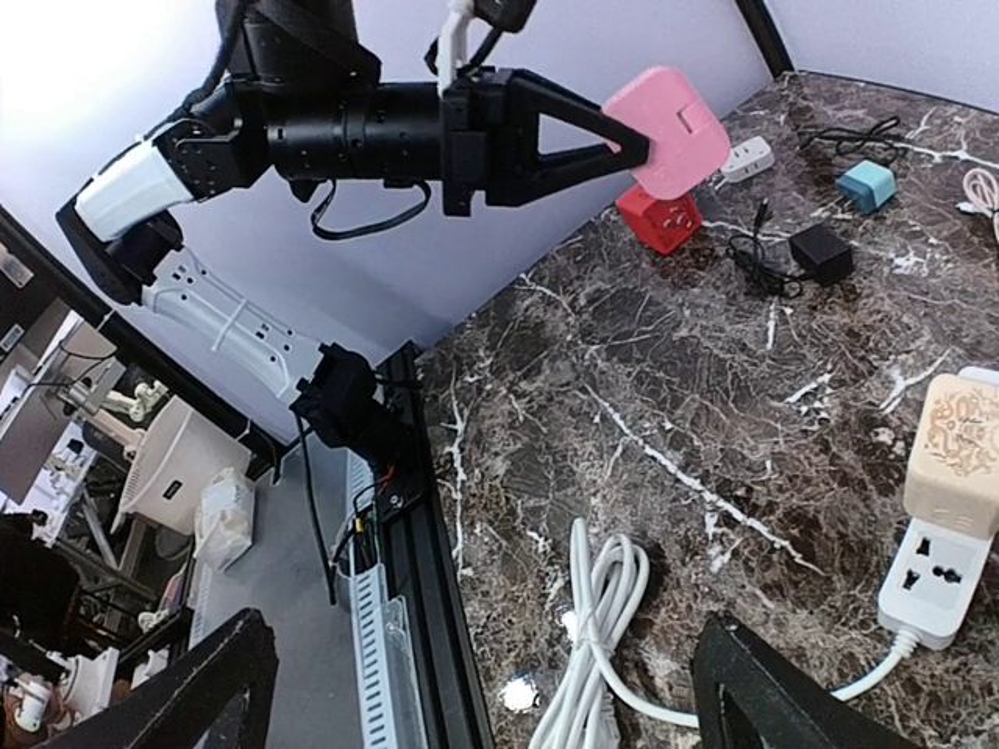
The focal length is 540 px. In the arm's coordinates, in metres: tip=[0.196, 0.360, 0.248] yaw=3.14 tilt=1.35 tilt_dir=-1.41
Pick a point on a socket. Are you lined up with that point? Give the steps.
Socket: pixel (927, 592)
Where the gripper would land if lowered straight down: (748, 739)
Error right in the picture: about 0.115 m
Error up in the picture: about 0.033 m
Picture right, in the arm's axes = (cos(yaw), sin(yaw)) = (cos(3.14), sin(3.14)) = (-1.000, 0.002)
Picture up, in the arm's axes = (-sin(yaw), cos(yaw)) = (-0.002, -1.000)
Move = error right * picture right + error up * picture up = 0.115 * (-1.000, 0.002) + 0.033 * (-0.002, -1.000) = (-0.115, -0.033) m
Target = tip + move = (0.196, 0.360) + (-0.115, -0.033) = (0.081, 0.327) m
Length of the move = sqrt((-0.115)^2 + (-0.033)^2) = 0.120 m
Lined up (within 0.02 m)? 0.120 >= 0.02, so no
